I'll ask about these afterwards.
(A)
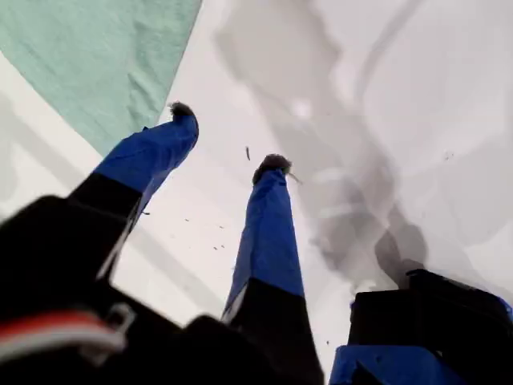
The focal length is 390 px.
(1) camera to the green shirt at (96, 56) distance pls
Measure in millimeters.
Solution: ~279 mm
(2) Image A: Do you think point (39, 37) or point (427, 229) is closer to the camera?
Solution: point (427, 229)
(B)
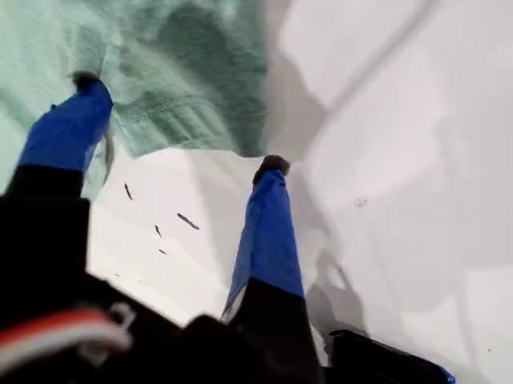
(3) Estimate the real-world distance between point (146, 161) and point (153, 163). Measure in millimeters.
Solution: ~3 mm
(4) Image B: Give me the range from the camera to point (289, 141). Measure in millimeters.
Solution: ~169 mm
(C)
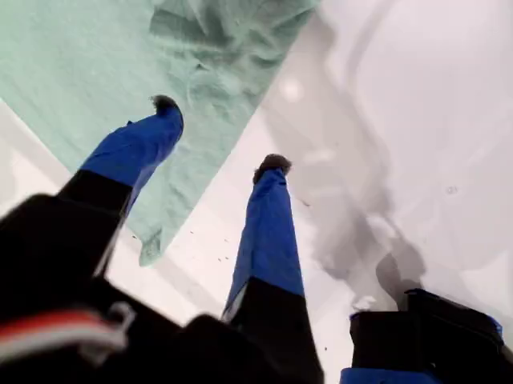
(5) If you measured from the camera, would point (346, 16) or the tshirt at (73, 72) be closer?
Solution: point (346, 16)
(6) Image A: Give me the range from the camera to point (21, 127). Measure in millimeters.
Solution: ~370 mm
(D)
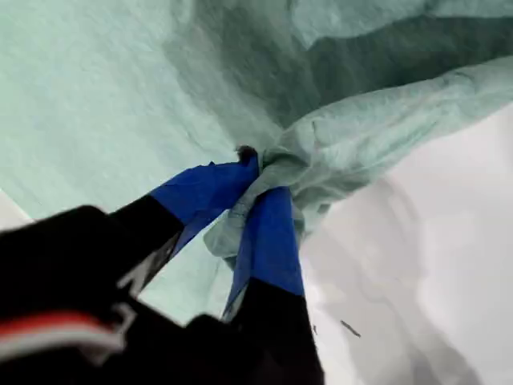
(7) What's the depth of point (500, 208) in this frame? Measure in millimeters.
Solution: ~170 mm
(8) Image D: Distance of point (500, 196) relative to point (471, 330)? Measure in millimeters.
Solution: ~80 mm
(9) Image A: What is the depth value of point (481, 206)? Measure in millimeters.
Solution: ~230 mm
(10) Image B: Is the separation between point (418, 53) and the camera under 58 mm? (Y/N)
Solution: N
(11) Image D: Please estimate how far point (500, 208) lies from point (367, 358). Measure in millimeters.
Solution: ~125 mm
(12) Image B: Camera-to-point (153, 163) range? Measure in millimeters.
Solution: ~198 mm
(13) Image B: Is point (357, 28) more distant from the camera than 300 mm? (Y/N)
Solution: N
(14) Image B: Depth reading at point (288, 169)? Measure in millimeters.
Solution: ~177 mm
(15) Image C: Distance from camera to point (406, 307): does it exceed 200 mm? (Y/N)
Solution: Y
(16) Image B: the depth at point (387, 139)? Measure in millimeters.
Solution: ~157 mm
